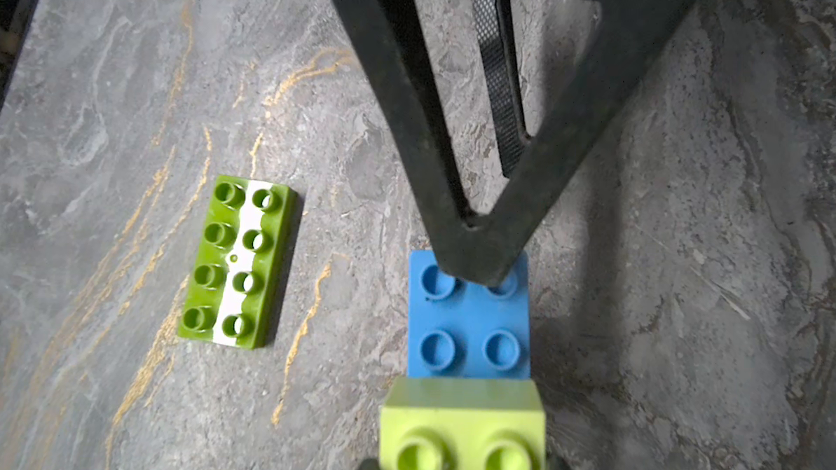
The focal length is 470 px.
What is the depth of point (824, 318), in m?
0.197
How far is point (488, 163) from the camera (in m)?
0.207
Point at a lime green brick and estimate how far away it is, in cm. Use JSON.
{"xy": [250, 214], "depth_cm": 19.5}
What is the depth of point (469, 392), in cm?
10.2
